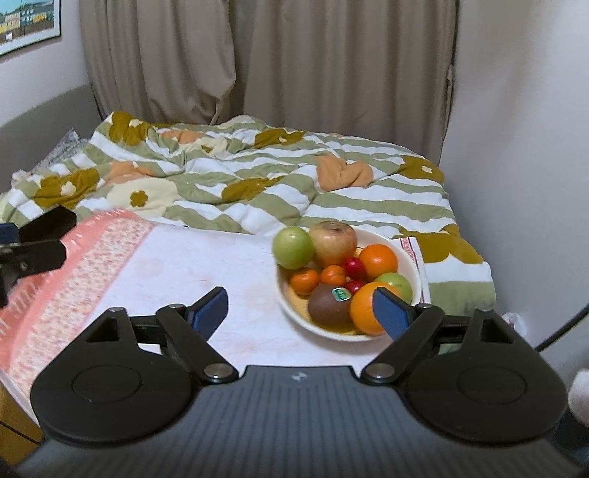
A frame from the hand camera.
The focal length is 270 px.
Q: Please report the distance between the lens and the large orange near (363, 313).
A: 27.4 centimeters.
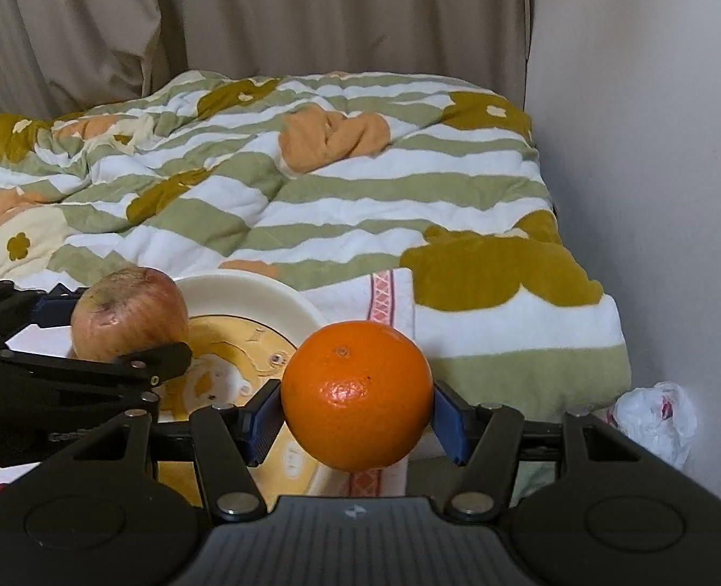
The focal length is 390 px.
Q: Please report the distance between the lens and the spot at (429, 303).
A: 40.1 centimeters.
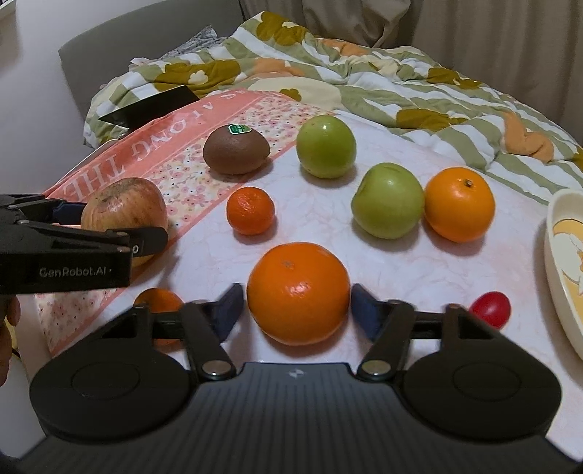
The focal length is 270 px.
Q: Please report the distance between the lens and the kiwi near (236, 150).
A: 22.9 centimeters.
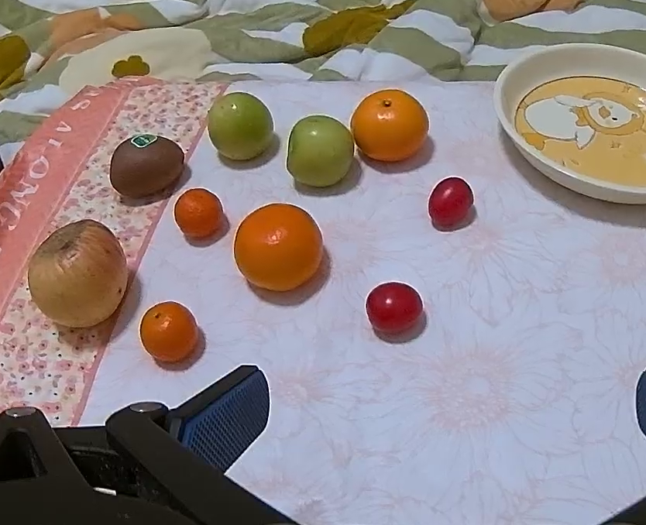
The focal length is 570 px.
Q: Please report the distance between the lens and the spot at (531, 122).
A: 44.5 centimeters.
